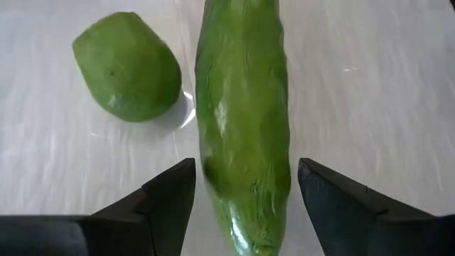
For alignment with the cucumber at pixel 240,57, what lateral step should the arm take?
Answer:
0.6 cm left.
